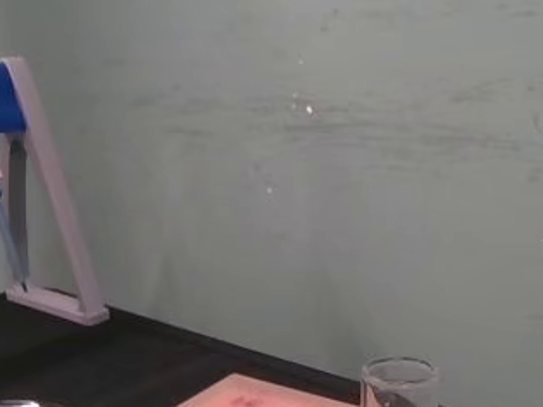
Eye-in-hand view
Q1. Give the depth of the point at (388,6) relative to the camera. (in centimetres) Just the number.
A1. 78.6

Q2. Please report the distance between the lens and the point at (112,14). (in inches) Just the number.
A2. 44.3

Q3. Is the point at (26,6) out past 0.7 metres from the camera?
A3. Yes

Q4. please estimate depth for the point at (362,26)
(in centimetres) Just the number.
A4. 81.5

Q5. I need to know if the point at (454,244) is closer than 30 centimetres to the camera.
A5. No

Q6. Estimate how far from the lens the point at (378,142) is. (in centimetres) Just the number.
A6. 83.1

